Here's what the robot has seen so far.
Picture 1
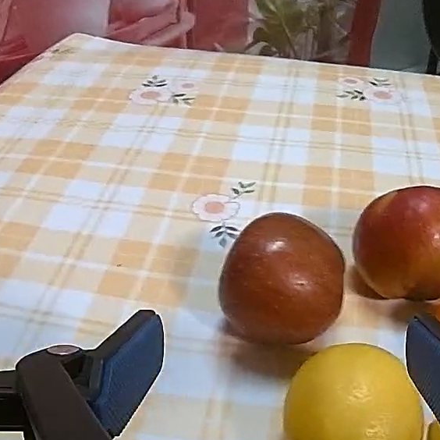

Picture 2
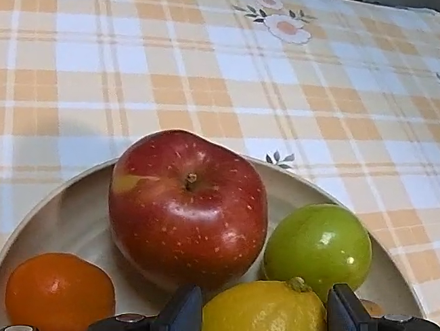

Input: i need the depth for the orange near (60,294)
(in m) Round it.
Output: 0.16 m
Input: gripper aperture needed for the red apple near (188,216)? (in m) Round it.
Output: 0.06 m
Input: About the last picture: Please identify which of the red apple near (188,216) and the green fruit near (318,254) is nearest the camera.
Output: The red apple
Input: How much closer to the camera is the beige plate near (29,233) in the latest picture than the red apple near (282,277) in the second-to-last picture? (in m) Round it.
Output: 0.07 m
